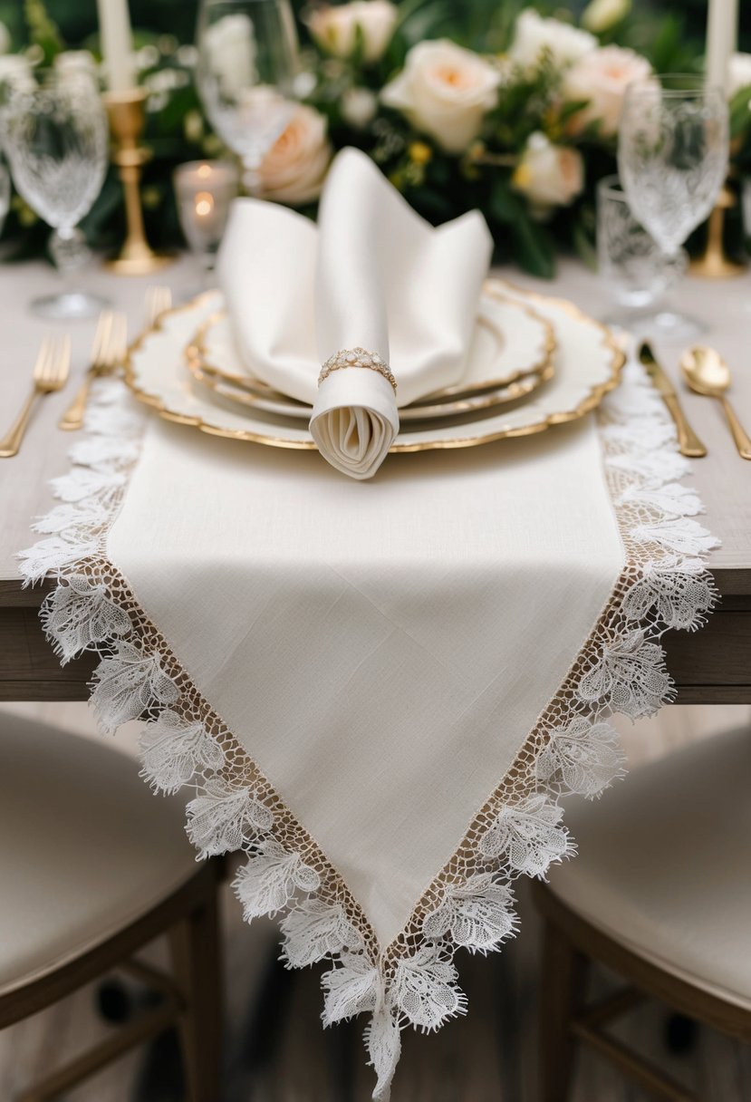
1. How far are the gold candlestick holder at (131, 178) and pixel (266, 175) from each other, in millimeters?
Around 123mm
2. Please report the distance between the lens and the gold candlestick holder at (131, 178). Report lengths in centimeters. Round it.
Around 157cm
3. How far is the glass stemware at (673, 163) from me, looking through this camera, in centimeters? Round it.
Around 134cm
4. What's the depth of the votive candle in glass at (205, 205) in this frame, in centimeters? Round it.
Around 146cm
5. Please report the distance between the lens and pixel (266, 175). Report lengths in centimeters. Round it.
Around 154cm
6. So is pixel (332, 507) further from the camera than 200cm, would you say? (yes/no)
No
